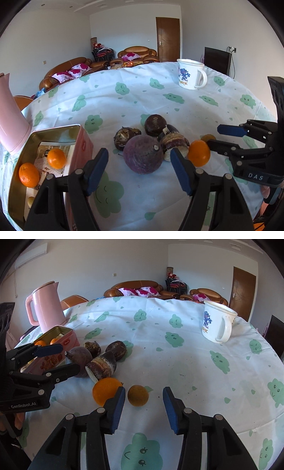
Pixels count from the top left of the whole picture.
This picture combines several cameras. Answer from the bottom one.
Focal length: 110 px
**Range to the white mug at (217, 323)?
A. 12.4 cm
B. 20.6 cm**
B.

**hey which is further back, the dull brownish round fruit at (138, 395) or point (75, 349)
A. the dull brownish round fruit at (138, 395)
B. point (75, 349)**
B.

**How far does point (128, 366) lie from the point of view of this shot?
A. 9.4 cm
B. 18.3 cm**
B.

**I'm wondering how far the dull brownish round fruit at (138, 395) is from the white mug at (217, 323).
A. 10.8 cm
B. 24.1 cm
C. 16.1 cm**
B.

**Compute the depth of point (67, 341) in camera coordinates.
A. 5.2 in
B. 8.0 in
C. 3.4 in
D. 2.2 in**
B.

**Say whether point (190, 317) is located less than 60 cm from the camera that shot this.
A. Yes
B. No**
A.

